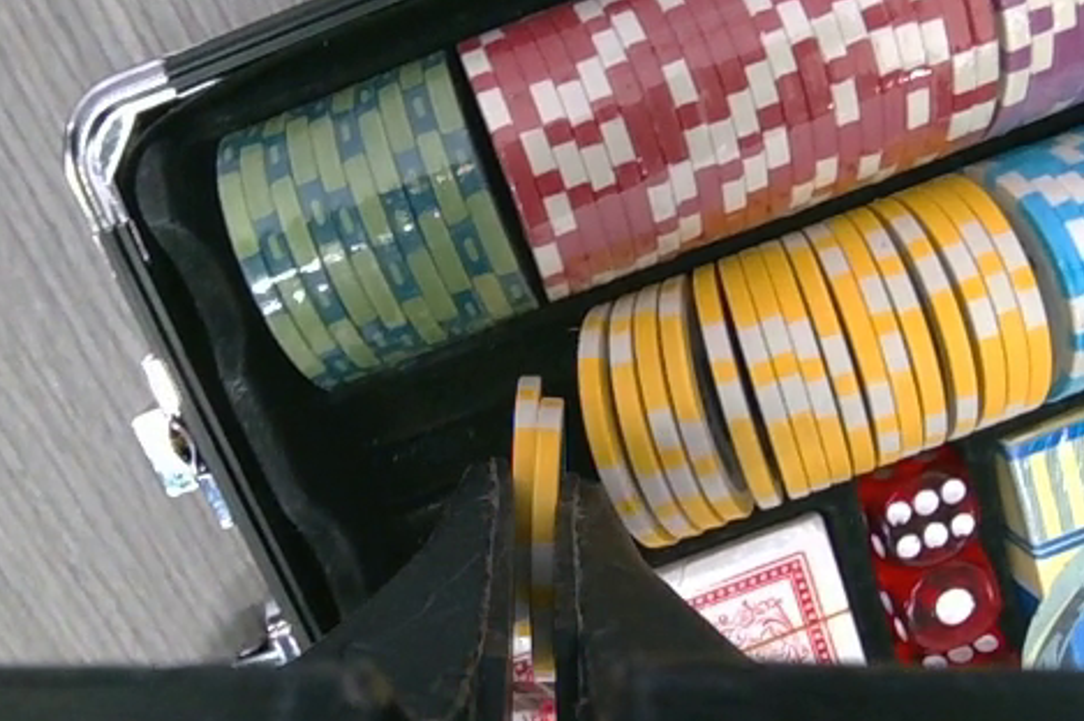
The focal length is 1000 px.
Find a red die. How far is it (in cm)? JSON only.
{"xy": [923, 514], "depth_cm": 16.7}
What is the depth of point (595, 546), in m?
0.109
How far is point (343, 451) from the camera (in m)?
0.162
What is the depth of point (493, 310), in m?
0.141
